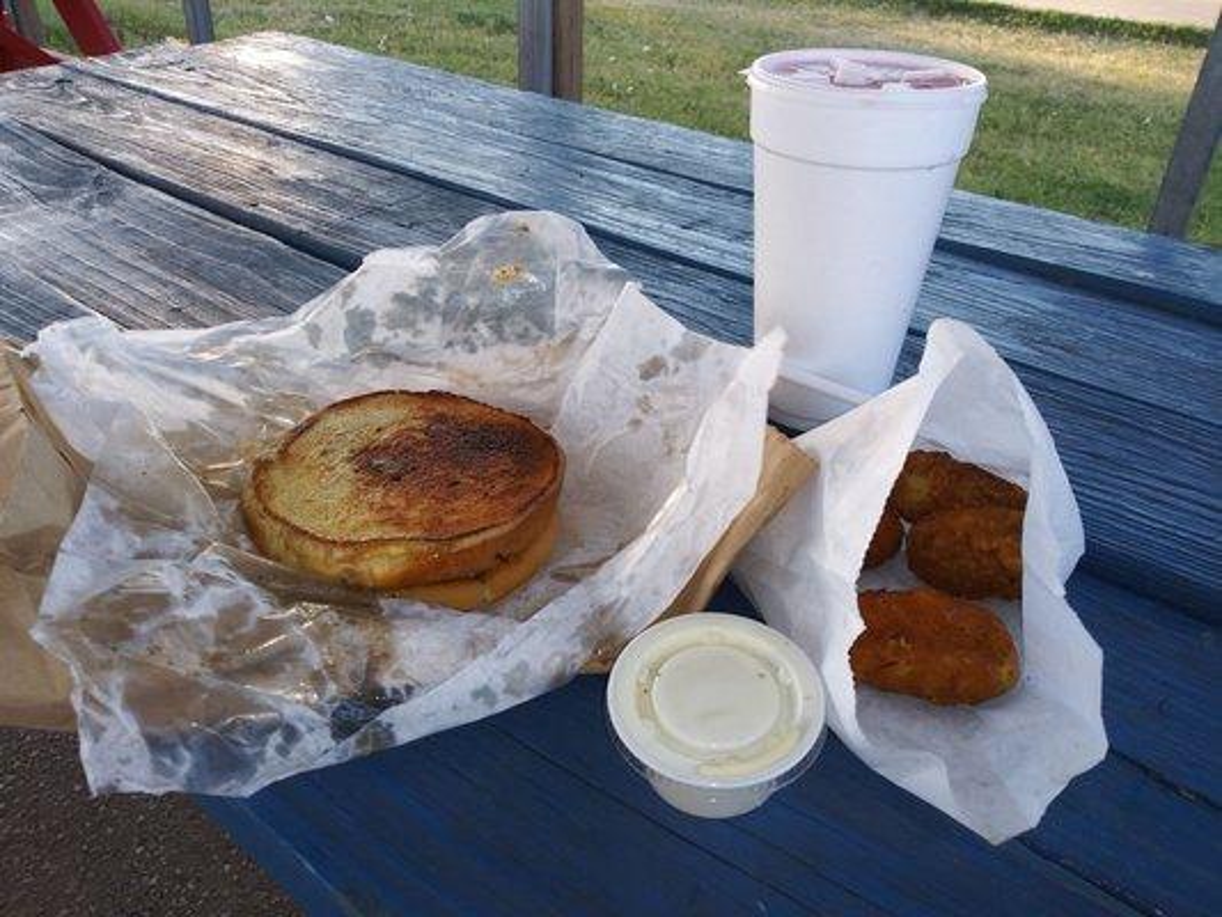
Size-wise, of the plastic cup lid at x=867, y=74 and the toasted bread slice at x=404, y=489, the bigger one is the toasted bread slice.
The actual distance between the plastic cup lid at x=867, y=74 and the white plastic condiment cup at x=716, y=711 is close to 11 in.
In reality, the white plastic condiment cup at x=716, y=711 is 3 in wide.
